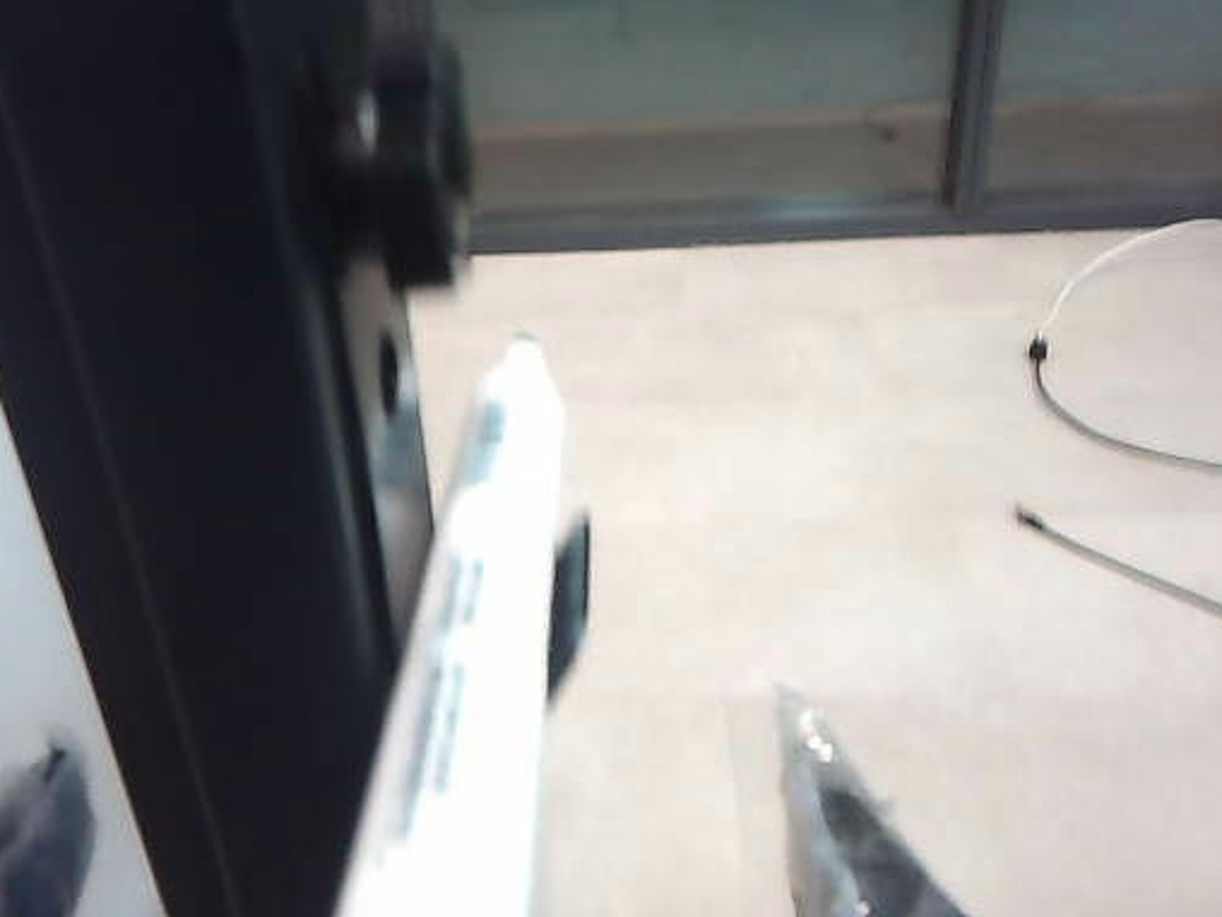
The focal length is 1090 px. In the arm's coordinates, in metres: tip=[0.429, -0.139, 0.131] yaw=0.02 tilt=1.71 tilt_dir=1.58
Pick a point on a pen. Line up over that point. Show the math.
Pen: pixel (477, 583)
Going straight down, the gripper lands at: (433, 761)
Offset right in the picture ≈ 0.003 m
Offset up in the picture ≈ 0.020 m
Picture right, in the arm's axes = (cos(yaw), sin(yaw)) = (cos(0.02), sin(0.02)) = (1.000, 0.020)
Picture up, in the arm's axes = (-sin(yaw), cos(yaw)) = (-0.020, 1.000)
Move = offset right * picture right + offset up * picture up = 0.003 * (1.000, 0.020) + 0.020 * (-0.020, 1.000) = (0.003, 0.020) m
Target = tip + move = (0.429, -0.139) + (0.003, 0.020) = (0.432, -0.119) m
Length of the move = sqrt(0.003^2 + 0.020^2) = 0.02022 m
Lined up to begin with (within 0.02 m)? 0.02022 >= 0.02, so no
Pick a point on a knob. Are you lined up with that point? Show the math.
Knob: pixel (414, 172)
Going straight down, the gripper lands at: (433, 761)
Offset right in the picture ≈ 0.002 m
Offset up in the picture ≈ 0.013 m
Picture right, in the arm's axes = (cos(yaw), sin(yaw)) = (cos(0.02), sin(0.02)) = (1.000, 0.020)
Picture up, in the arm's axes = (-sin(yaw), cos(yaw)) = (-0.020, 1.000)
Move = offset right * picture right + offset up * picture up = 0.002 * (1.000, 0.020) + 0.013 * (-0.020, 1.000) = (0.002, 0.013) m
Target = tip + move = (0.429, -0.139) + (0.002, 0.013) = (0.431, -0.126) m
Length of the move = sqrt(0.002^2 + 0.013^2) = 0.013 m
Lined up (within 0.02 m)? 0.013 < 0.02, so yes
